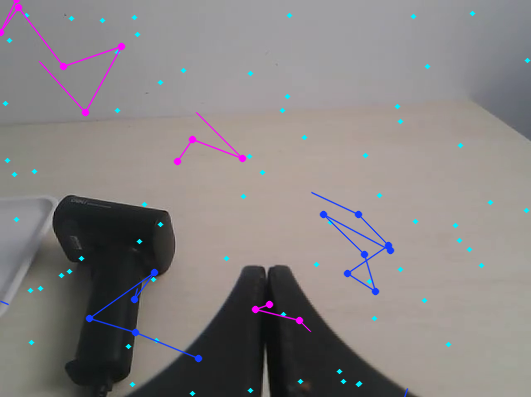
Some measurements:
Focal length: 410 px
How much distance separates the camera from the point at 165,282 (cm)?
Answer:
~36.7 centimeters
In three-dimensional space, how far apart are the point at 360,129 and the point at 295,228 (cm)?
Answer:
~25.8 centimeters
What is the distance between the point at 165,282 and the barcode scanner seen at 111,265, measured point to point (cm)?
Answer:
~5.4 centimeters
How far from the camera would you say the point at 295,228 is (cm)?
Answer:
~42.6 centimeters
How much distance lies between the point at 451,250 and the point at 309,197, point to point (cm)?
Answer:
~15.8 centimeters
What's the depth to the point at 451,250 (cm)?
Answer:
~39.4 centimeters
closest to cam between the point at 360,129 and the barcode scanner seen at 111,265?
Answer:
The barcode scanner seen at 111,265
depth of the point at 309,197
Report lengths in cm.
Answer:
~47.4 centimeters
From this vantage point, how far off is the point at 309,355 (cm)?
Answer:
~7.3 centimeters
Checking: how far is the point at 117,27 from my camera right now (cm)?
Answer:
~57.1 centimeters
